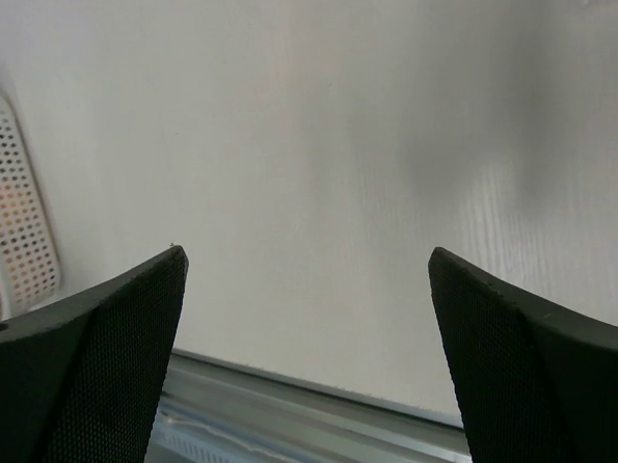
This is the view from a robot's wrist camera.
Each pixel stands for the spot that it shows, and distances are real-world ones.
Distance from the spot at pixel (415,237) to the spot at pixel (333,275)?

approximately 76 millimeters

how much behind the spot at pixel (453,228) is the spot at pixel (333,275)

approximately 62 millimeters

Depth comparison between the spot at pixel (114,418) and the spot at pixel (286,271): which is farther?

the spot at pixel (286,271)

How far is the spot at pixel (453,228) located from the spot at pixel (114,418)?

approximately 216 millimeters

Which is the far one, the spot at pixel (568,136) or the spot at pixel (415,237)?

the spot at pixel (415,237)

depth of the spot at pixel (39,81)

approximately 498 millimeters

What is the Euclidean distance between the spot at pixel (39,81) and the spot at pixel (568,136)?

approximately 567 millimeters

